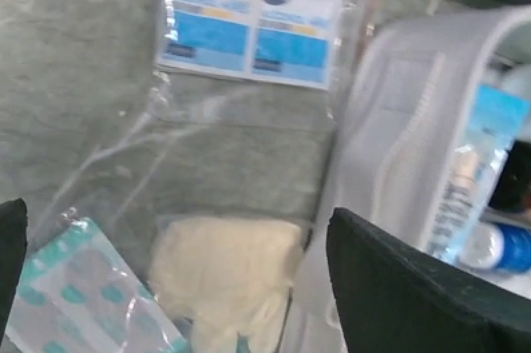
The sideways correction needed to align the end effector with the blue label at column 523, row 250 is 20.8 cm right.
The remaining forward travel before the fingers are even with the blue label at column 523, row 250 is 7.9 cm.
